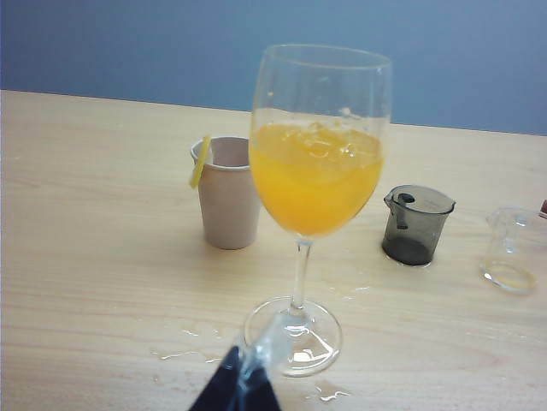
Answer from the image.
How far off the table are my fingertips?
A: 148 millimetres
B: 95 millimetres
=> A
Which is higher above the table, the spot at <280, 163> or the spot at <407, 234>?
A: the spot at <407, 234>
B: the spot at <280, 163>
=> B
